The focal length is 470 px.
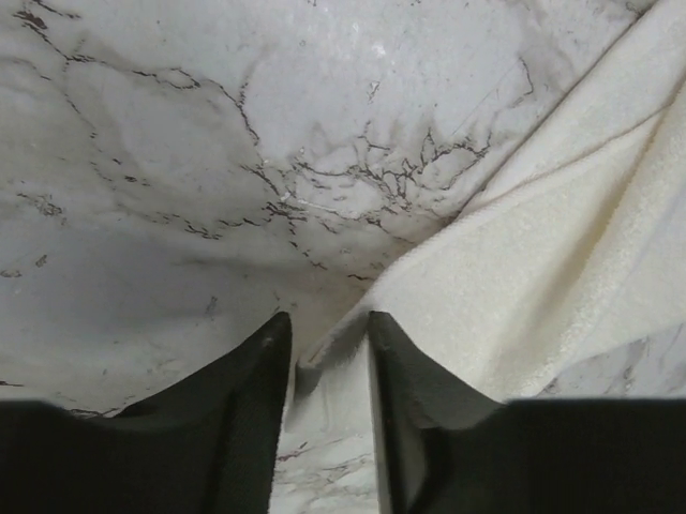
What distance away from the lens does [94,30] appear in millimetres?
107

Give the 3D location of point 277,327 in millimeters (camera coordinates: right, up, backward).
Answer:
(-18, -19, -127)

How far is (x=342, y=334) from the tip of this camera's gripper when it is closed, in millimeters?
23

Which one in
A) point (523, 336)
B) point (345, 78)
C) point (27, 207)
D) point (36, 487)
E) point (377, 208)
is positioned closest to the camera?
point (36, 487)

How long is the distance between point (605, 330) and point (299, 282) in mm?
190

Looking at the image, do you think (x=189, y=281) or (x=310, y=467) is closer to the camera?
(x=189, y=281)

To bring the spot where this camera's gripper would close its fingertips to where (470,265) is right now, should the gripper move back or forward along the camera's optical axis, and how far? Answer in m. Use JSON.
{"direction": "forward", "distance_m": 0.038}

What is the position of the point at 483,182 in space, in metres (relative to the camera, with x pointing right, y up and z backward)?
(0.056, 0.029, -0.183)

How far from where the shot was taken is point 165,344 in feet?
0.494

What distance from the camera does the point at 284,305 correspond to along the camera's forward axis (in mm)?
164

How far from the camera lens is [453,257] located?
0.591 feet

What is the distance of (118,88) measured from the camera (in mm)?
114

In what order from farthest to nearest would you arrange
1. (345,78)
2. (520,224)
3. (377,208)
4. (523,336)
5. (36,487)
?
(523,336)
(520,224)
(377,208)
(345,78)
(36,487)

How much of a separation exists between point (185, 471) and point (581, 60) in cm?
19.5

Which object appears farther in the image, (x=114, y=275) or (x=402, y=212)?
(x=402, y=212)

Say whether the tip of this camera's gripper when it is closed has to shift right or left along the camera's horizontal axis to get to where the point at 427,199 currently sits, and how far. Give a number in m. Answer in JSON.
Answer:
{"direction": "right", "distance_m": 0.036}

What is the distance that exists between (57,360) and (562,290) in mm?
209

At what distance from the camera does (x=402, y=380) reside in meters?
0.088

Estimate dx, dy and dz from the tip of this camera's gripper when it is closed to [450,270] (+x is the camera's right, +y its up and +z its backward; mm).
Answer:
(47, 15, -34)

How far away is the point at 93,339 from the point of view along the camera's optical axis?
13.9cm

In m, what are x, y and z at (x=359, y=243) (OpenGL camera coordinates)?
(0.006, 0.005, -0.168)

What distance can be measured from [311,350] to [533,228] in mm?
107

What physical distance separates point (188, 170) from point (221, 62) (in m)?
0.030

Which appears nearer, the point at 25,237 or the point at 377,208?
the point at 25,237

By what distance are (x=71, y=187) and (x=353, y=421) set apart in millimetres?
144

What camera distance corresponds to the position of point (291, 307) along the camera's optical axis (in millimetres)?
167

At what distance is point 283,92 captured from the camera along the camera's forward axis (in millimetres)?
132
